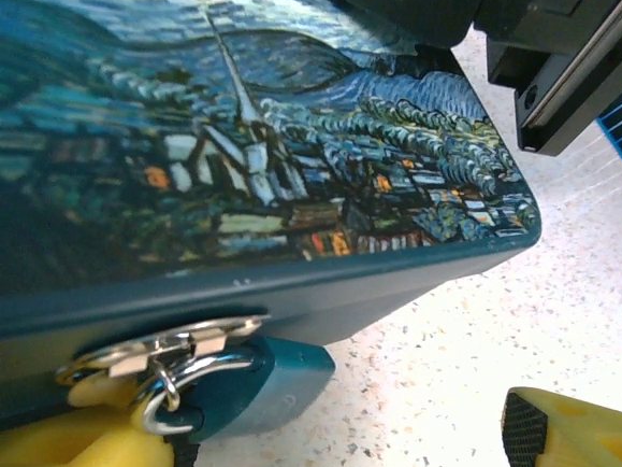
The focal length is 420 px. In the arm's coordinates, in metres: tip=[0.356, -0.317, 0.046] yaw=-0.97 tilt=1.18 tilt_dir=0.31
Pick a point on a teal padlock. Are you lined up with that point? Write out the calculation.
Teal padlock: pixel (256, 388)
Spot straight below the gripper: (281, 434)
Error right in the picture ≈ -0.026 m
Error up in the picture ≈ -0.003 m
Picture right, in the arm's axes = (cos(yaw), sin(yaw)) = (cos(-0.97), sin(-0.97)) = (0.565, -0.825)
Picture up, in the arm's axes = (-sin(yaw), cos(yaw)) = (0.825, 0.565)
Move = error right × picture right + error up × picture up = -0.026 × (0.565, -0.825) + (-0.003) × (0.825, 0.565) = (-0.017, 0.020) m
Goal = tip + move = (0.356, -0.317) + (-0.017, 0.020) = (0.339, -0.297) m
Length of the move = √((-0.017)² + 0.020²) = 0.026 m
Lined up (within 0.02 m)? 0.026 ≥ 0.02, so no
